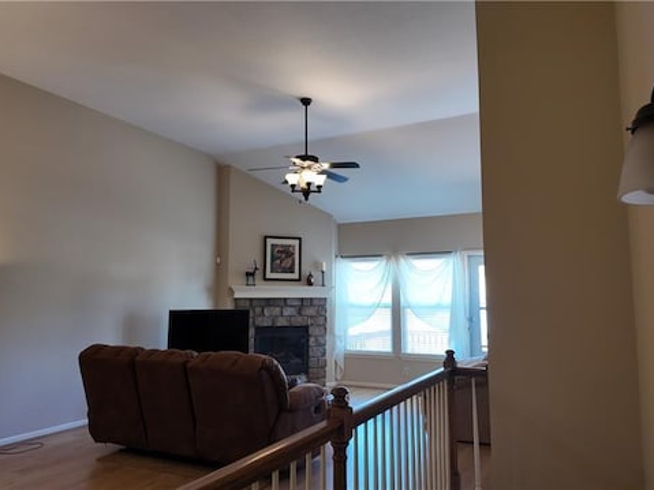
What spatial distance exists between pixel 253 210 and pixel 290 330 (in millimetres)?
1930

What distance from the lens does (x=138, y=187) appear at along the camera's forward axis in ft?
20.8

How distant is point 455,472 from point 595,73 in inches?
92.2

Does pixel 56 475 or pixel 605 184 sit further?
pixel 56 475

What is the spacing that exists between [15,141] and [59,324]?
1876 mm

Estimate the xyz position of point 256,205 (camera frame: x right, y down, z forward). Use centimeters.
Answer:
(-108, -61, 778)

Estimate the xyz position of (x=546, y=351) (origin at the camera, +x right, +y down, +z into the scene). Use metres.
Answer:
(1.05, 0.51, 2.42)

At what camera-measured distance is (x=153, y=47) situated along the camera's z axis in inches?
166

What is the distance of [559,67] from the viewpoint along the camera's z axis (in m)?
2.51

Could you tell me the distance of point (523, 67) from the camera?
2.58 m

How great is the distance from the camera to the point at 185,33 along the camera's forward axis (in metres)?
3.97

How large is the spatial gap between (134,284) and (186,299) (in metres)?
0.93

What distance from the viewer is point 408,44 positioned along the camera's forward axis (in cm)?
400

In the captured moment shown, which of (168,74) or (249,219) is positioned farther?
(249,219)

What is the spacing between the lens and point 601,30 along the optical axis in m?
2.44

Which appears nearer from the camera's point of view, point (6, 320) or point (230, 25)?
point (230, 25)

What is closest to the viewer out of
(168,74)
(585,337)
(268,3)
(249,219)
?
(585,337)

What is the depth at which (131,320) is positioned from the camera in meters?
6.17

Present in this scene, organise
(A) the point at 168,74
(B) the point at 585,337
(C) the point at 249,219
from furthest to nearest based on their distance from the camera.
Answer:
(C) the point at 249,219 → (A) the point at 168,74 → (B) the point at 585,337

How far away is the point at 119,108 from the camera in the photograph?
5.69m

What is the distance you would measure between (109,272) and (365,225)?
4133 millimetres

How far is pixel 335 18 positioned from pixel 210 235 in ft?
14.8

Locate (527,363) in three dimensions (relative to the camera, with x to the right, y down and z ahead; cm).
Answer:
(98, 58, 246)
